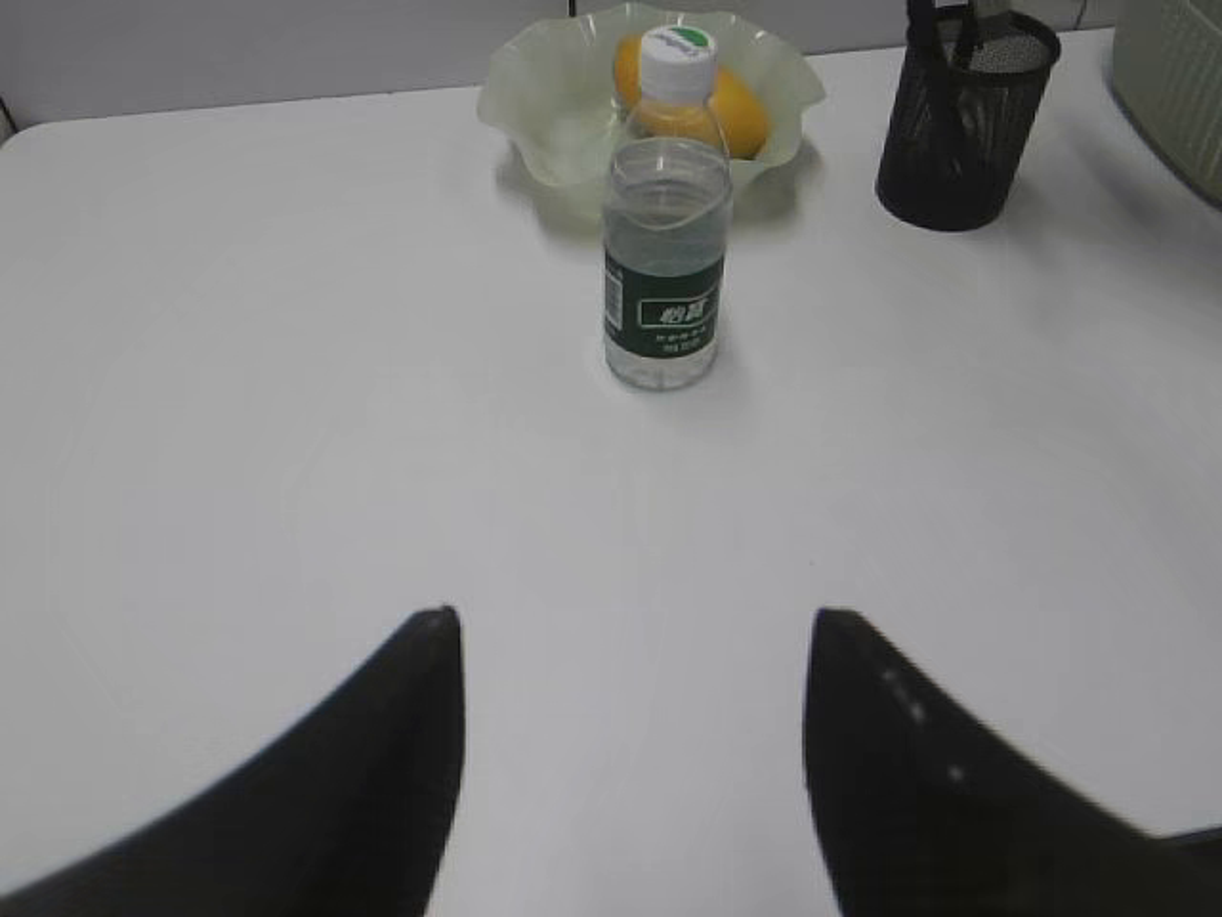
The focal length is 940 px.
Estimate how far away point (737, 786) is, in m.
0.347
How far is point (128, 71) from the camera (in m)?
0.631
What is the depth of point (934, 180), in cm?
54.5
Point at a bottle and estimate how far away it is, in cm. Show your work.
Location: (669, 182)
Opposite edges: (604, 208), (730, 208)
Size in pixels = 730 − 604 = 126 px
Actual size ≈ 5.5 cm
Depth = focal length × actual size ÷ size in pixels = 940 × 5.5 ÷ 126 = 41.0 cm
